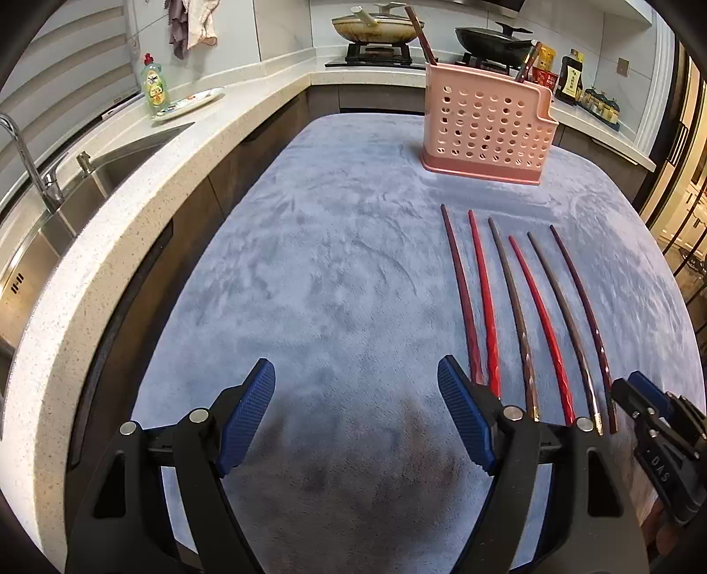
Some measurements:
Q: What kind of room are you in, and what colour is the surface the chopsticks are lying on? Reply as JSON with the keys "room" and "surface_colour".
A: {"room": "kitchen", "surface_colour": "mottled blue-grey"}
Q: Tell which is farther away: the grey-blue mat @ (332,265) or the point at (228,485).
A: the grey-blue mat @ (332,265)
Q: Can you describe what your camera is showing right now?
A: Two black gripper fingers with blue pads are in front of a blue-grey surface in a kitchen, where six red and brown chopsticks lie side by side near a pink perforated basket, with a sink to the left and pans on a stove behind.
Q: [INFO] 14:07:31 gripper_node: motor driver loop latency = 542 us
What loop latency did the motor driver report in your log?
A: The motor driver reported a loop latency of 542 us.
